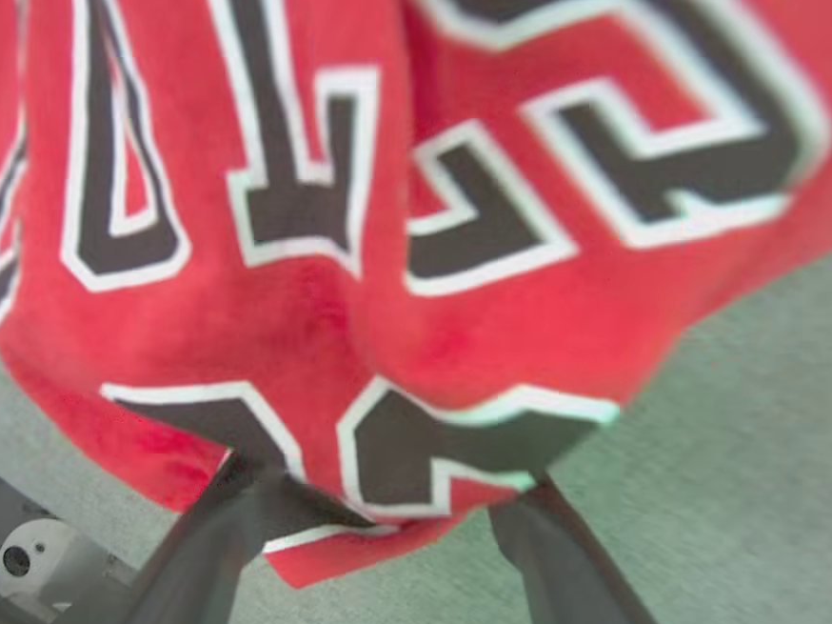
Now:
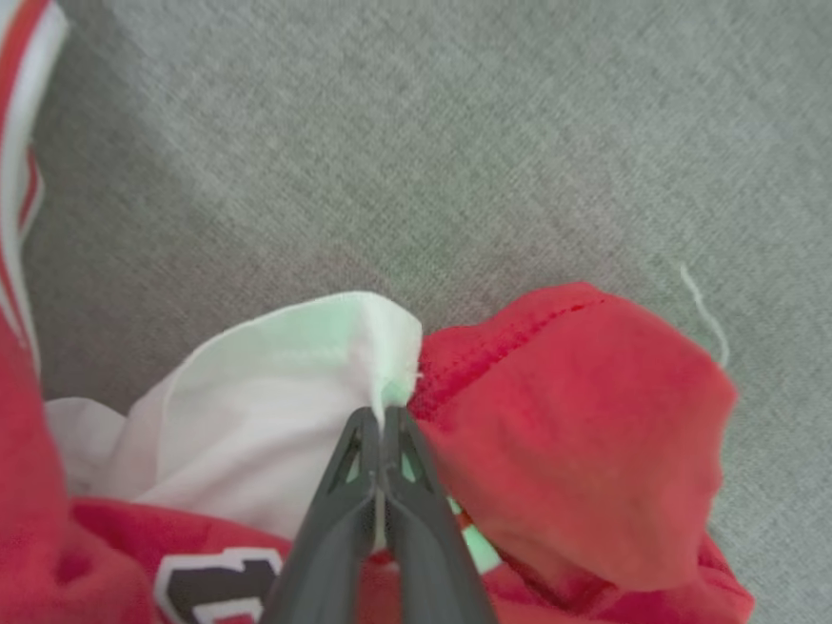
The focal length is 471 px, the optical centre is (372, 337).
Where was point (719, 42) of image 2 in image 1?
out of view
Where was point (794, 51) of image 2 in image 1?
out of view
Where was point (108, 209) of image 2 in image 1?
out of view
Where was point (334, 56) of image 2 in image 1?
out of view
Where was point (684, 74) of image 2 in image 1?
out of view
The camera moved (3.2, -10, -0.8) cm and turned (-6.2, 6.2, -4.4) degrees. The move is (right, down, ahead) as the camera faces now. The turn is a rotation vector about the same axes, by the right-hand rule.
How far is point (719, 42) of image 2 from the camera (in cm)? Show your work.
Match in image 1: out of view, so can't triangulate
Depth ≈ 10.8 cm
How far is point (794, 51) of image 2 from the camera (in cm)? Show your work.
Match in image 1: out of view, so can't triangulate
Depth ≈ 11.1 cm
